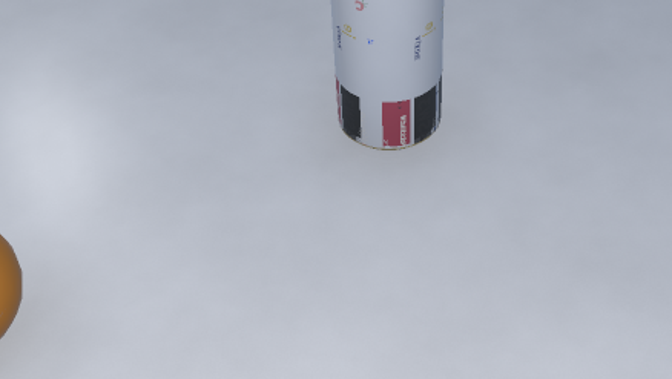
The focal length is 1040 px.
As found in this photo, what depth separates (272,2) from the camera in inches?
24.40

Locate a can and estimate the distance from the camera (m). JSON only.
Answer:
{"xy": [387, 2], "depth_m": 0.454}

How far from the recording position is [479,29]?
59.1 centimetres

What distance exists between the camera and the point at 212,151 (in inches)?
20.77

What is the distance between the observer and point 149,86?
567 mm

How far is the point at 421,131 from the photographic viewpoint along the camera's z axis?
513 mm

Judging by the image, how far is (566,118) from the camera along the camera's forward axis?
1.745 ft
